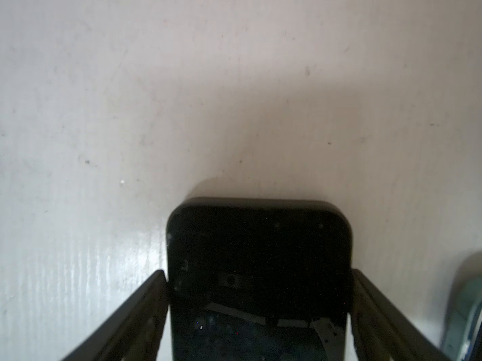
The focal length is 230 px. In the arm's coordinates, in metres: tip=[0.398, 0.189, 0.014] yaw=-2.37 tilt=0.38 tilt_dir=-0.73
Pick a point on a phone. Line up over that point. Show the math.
Phone: pixel (258, 233)
Where the gripper would land: (254, 282)
Gap right in the image ≈ 0.002 m
Gap up in the image ≈ 0.023 m
Image right, in the arm's axes = (cos(yaw), sin(yaw)) = (cos(-2.37), sin(-2.37)) = (-0.717, -0.697)
Image up, in the arm's axes = (-sin(yaw), cos(yaw)) = (0.697, -0.717)
Move = gap right * image right + gap up * image up = 0.002 * (-0.717, -0.697) + 0.023 * (0.697, -0.717) = (0.015, -0.018) m
Goal = tip + move = (0.398, 0.189) + (0.015, -0.018) = (0.413, 0.171) m
Length of the move = sqrt(0.015^2 + (-0.018)^2) = 0.023 m
Lined up already (within 0.02 m)? 0.023 >= 0.02, so no
